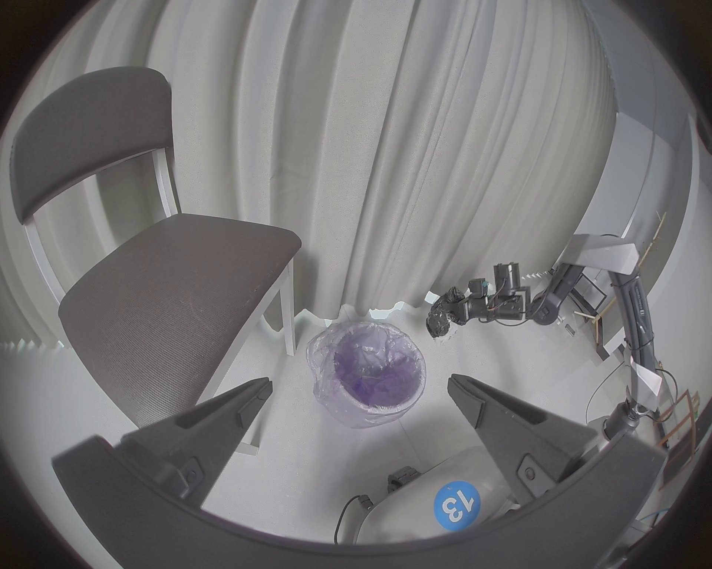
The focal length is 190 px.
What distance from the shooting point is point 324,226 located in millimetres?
537

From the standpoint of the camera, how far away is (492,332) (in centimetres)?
93.2

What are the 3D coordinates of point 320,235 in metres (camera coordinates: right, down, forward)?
(-0.102, -0.150, 0.558)

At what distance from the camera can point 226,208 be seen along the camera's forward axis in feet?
1.40

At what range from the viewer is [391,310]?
2.994ft

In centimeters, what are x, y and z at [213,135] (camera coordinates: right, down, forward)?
(-31.2, -33.2, 29.4)

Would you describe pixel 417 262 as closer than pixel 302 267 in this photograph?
No

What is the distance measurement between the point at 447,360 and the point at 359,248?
0.59 meters

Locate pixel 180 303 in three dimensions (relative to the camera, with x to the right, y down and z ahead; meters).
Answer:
(-0.210, 0.021, 0.182)

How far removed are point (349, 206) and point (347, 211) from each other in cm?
1.6

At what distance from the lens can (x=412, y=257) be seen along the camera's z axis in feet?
2.29

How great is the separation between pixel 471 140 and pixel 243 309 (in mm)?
752

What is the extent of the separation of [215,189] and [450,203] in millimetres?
719

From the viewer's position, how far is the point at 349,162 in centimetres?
42.0

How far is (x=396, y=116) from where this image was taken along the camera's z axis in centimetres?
37.9

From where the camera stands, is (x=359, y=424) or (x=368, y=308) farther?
(x=368, y=308)

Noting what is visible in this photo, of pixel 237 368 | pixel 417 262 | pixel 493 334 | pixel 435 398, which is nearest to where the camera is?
pixel 237 368

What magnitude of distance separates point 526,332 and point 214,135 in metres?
1.72

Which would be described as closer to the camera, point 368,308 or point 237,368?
point 237,368

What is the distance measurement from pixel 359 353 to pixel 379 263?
0.31m

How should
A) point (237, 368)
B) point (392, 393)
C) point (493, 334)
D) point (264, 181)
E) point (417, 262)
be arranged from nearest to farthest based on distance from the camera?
point (264, 181), point (392, 393), point (237, 368), point (417, 262), point (493, 334)

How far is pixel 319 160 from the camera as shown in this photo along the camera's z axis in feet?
1.42

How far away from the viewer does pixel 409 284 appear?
0.85 m
